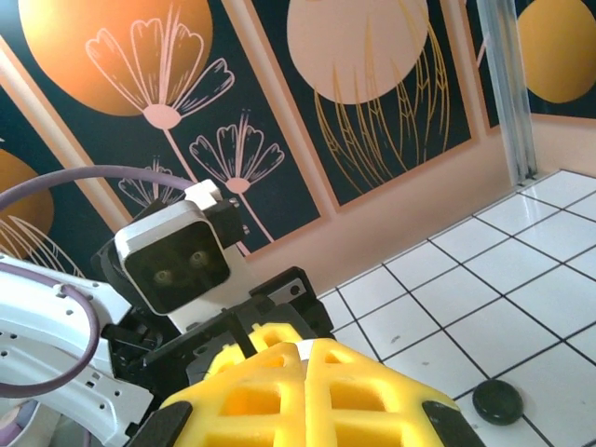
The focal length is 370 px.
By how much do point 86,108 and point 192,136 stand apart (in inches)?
6.47

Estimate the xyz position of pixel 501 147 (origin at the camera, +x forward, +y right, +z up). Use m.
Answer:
(0.774, 0.432, 0.169)

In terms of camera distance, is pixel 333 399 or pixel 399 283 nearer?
pixel 333 399

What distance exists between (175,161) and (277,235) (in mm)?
232

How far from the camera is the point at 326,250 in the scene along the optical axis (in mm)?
759

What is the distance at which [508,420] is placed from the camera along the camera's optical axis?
1.248 ft

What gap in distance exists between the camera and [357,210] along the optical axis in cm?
74.7

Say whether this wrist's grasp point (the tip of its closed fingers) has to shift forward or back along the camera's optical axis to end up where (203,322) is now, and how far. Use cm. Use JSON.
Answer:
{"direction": "forward", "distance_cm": 10.7}

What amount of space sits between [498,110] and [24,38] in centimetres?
82.9

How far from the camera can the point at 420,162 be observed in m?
0.743

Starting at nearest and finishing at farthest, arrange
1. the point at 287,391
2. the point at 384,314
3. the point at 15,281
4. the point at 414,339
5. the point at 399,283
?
the point at 287,391 → the point at 15,281 → the point at 414,339 → the point at 384,314 → the point at 399,283

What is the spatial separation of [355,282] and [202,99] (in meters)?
0.423

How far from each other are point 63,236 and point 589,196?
90.8cm

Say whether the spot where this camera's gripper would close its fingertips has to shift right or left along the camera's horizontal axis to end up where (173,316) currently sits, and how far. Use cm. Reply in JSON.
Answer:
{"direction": "left", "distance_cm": 6.7}

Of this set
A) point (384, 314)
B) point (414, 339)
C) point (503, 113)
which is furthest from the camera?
point (503, 113)

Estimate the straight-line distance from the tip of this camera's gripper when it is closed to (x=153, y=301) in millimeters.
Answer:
103

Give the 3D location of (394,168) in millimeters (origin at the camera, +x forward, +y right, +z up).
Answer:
(734, 193, 118)

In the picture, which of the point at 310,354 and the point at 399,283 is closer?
the point at 310,354

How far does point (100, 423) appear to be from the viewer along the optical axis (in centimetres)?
37.7

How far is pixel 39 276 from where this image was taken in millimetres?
321

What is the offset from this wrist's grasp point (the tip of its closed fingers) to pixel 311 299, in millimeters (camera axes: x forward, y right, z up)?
(127, 6, -9)

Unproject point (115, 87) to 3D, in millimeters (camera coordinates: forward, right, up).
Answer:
(571, -285, 220)

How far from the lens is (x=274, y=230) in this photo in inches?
28.37

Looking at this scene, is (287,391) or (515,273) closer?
(287,391)

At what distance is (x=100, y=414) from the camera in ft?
1.236

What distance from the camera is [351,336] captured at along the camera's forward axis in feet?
1.920

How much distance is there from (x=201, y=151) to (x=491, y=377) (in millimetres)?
544
